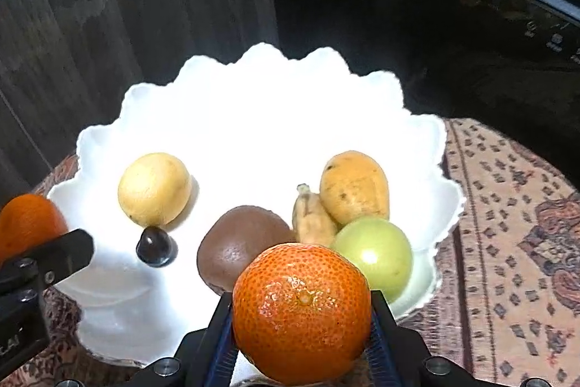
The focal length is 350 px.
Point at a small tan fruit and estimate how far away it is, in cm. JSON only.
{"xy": [353, 180], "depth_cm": 22.0}
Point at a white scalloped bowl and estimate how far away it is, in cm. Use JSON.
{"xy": [256, 126], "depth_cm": 30.3}
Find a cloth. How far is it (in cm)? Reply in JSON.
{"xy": [532, 298], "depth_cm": 21.2}
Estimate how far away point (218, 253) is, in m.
0.197
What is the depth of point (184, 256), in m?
0.248
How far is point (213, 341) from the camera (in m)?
0.086
